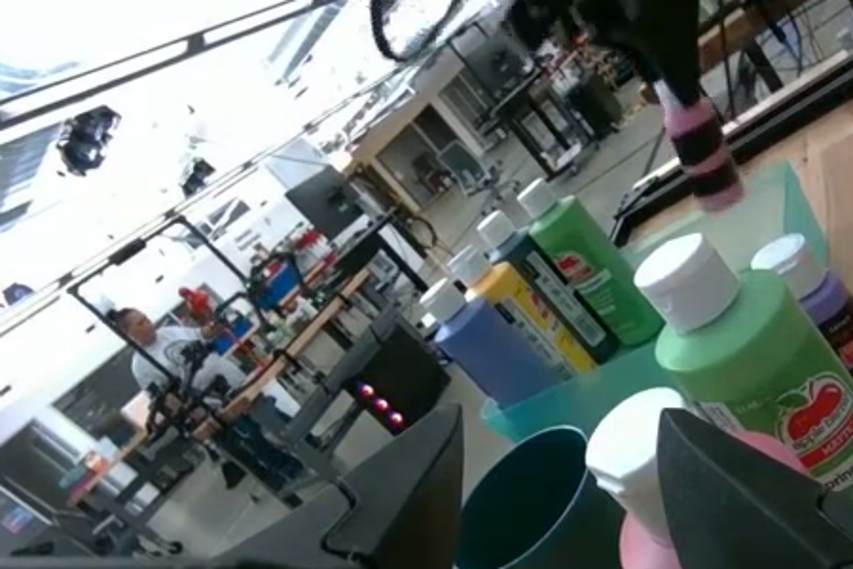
Shifting my gaze from the pink bottle at (622,467) to the yellow-orange bottle at (493,283) in this shot, do my eyes move right or left? -> Left.
The dark cup would vanish from the frame earliest under a pan in which direction, right or left? -> Left.
Which direction, left or right in the image, do you nudge the yellow-orange bottle at (493,283) to move it nearer the pink bottle at (622,467)? -> Right.
Ranking the objects by how close they appear to the image's bottom edge, closest first, does the green bottle at (563,230) rank above the dark cup? -> No.
